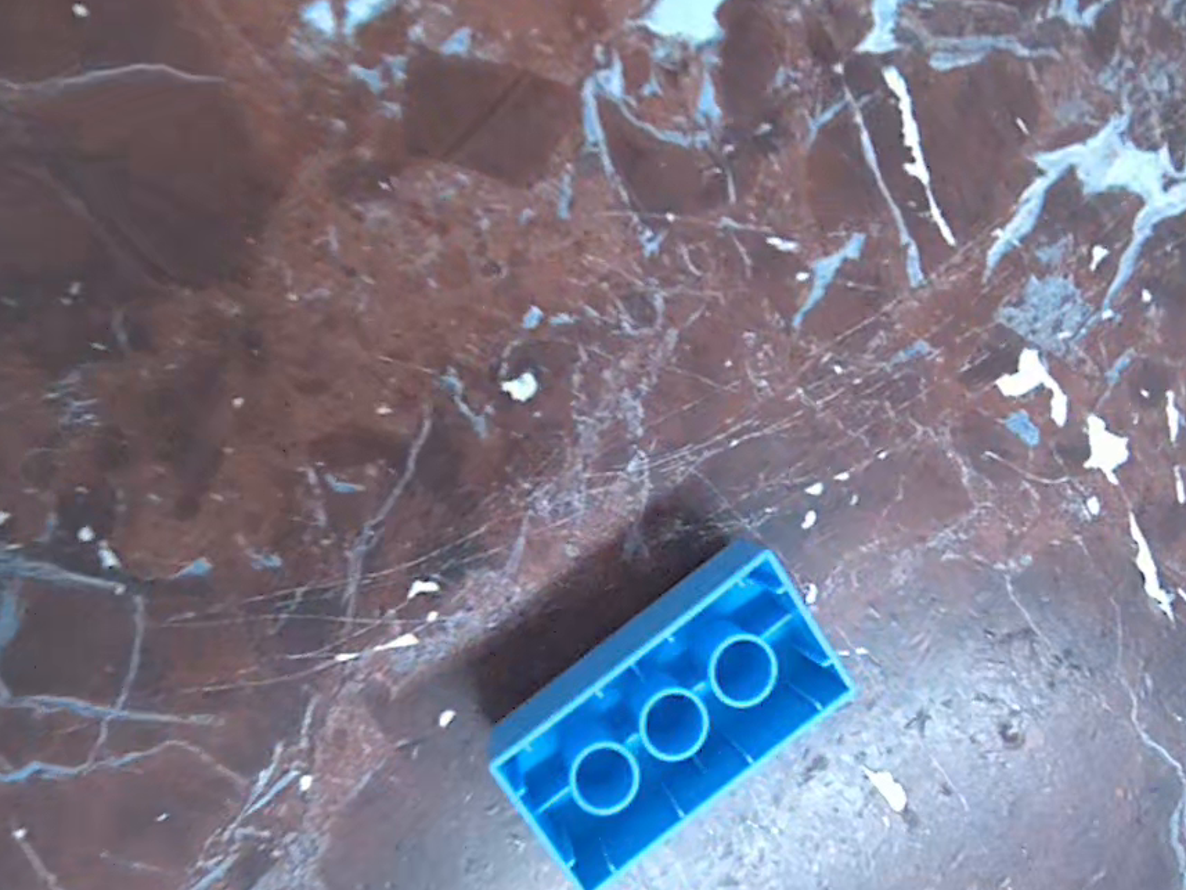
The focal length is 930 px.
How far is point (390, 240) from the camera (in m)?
0.180
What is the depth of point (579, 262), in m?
0.184
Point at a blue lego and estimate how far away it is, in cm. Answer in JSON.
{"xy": [716, 673], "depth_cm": 18.0}
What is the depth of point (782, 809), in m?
0.203
